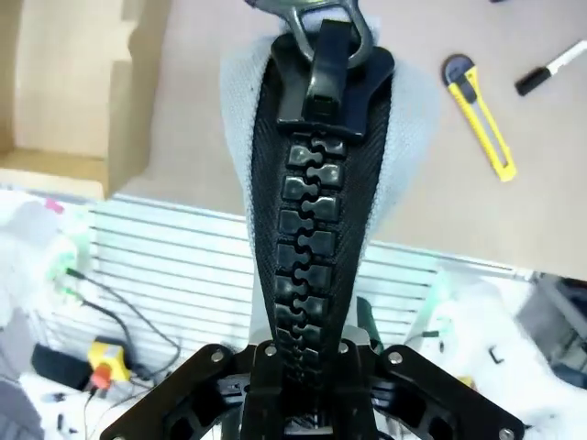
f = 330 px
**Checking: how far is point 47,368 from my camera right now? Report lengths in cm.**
60.5

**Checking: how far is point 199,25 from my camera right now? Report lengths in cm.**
24.0

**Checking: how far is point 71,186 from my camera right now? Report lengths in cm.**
21.7

